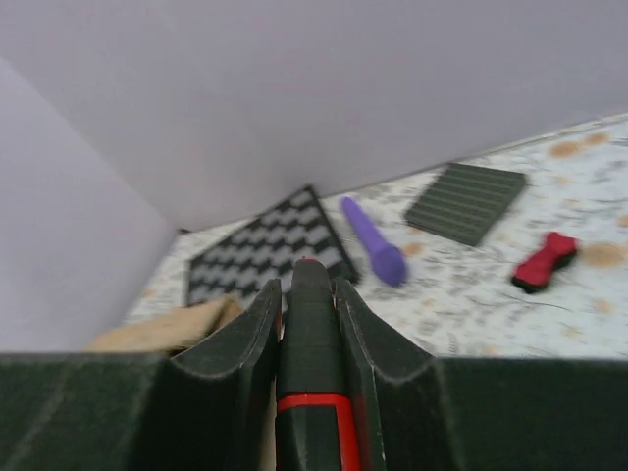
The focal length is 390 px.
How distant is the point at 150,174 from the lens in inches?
35.63

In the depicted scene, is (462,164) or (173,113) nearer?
(462,164)

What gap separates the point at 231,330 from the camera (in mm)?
95

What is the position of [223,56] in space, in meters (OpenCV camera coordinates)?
(-0.154, -0.310, 0.648)

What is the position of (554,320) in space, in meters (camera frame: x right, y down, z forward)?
(0.242, 0.081, 0.385)

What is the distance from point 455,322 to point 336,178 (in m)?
0.416

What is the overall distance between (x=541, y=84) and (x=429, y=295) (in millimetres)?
355

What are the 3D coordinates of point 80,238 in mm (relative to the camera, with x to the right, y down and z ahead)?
(-505, -2, 827)

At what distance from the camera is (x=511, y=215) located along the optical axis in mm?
505

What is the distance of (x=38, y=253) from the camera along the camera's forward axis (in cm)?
75.2

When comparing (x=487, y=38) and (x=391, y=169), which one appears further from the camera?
(x=391, y=169)

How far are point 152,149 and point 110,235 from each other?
226mm

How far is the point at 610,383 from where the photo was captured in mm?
32

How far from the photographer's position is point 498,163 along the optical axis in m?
0.588

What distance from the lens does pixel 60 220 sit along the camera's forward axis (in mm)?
797

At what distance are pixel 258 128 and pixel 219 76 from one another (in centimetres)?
11.4

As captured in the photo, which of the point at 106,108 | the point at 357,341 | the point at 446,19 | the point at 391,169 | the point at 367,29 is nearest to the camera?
the point at 357,341

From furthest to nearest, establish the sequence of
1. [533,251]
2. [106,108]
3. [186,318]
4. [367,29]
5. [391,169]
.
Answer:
[106,108] > [391,169] > [367,29] > [533,251] > [186,318]

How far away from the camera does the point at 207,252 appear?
809mm

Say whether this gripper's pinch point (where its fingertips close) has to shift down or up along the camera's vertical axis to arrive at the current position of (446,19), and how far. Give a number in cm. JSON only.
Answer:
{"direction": "up", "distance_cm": 32.2}

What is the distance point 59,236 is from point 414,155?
28.67 inches

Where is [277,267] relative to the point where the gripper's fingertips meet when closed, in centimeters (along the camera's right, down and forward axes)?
(-6.1, 2.7, 49.7)

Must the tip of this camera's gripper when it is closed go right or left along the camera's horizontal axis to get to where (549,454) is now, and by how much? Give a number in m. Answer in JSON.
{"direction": "right", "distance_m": 0.019}

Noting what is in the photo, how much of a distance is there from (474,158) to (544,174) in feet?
0.423

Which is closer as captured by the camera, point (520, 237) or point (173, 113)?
point (520, 237)

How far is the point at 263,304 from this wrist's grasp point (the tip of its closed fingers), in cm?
3.7

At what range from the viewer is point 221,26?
2.007ft
